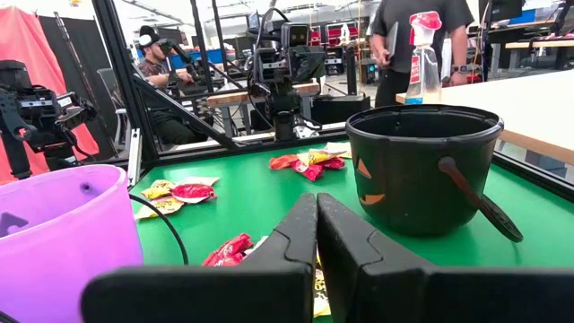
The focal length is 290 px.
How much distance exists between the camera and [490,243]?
334 mm

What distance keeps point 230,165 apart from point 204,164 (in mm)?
78

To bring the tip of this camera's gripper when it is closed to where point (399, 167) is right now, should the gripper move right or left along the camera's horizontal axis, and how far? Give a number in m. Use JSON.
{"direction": "right", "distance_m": 0.114}

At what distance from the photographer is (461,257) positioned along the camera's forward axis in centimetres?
32.0

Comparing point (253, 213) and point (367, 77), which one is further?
point (367, 77)

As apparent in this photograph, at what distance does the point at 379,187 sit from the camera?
1.159 feet

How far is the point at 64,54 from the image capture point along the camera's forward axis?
2.062m

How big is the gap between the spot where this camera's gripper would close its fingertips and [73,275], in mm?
258

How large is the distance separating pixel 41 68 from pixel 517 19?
477.3 cm

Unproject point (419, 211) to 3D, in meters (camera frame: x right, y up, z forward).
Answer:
(0.152, -0.058, 0.333)

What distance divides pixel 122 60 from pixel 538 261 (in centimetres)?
82.3

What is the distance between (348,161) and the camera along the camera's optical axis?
2.032ft

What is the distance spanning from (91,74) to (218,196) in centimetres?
242.1

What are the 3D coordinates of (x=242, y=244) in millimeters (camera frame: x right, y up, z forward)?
(-57, -109, 379)

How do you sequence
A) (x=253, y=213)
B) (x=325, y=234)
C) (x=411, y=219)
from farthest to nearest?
(x=253, y=213), (x=411, y=219), (x=325, y=234)

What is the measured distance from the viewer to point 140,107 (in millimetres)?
716

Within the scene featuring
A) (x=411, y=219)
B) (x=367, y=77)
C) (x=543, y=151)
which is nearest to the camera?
(x=411, y=219)

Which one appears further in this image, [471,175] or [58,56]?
[58,56]

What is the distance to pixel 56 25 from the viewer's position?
197.9 centimetres

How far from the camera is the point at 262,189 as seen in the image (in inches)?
21.58

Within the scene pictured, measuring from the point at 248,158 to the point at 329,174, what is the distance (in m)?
0.238

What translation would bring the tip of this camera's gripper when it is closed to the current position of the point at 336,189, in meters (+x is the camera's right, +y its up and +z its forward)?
(0.076, -0.032, 0.397)

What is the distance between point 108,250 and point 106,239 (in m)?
0.013

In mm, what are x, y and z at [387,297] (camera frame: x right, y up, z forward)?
(17, -24, 50)

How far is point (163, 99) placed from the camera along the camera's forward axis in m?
0.714

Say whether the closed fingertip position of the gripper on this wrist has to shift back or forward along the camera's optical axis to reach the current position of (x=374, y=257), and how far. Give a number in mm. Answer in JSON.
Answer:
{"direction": "back", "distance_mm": 47}

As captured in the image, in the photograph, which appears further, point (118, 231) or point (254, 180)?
point (254, 180)
